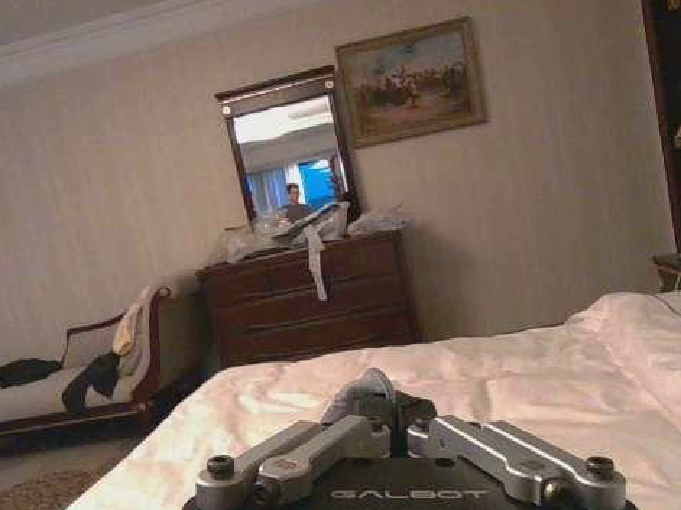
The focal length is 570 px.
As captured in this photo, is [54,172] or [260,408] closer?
[260,408]

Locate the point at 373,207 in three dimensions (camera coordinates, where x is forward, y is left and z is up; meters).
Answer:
(3.581, -0.211, 0.297)

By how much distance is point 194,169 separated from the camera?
12.244 ft

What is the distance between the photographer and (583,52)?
331.1cm

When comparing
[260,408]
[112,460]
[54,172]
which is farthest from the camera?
[54,172]

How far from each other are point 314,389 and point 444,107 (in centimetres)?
249.3

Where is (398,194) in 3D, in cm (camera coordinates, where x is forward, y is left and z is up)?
(355.1, -36.3, 37.7)

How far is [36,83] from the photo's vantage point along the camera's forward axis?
3833 millimetres

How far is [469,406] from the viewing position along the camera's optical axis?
1.086 meters

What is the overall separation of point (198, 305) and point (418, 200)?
1503 mm

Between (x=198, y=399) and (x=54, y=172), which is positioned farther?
(x=54, y=172)

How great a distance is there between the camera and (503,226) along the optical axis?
3474 millimetres

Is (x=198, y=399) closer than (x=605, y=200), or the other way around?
(x=198, y=399)

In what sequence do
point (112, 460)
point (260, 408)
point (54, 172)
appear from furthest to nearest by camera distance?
point (54, 172), point (112, 460), point (260, 408)

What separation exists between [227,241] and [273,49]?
1.258 meters

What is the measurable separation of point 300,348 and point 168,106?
180.2cm

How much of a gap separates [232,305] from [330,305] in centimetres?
56.7

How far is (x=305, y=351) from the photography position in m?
3.202

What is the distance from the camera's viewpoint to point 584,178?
132.92 inches

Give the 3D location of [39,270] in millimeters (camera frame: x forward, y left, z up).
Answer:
(3967, 2074, -113)

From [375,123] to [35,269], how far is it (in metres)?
2.534

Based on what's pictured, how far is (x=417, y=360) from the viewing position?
1.464 metres

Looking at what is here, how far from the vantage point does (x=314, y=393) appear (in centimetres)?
136.4
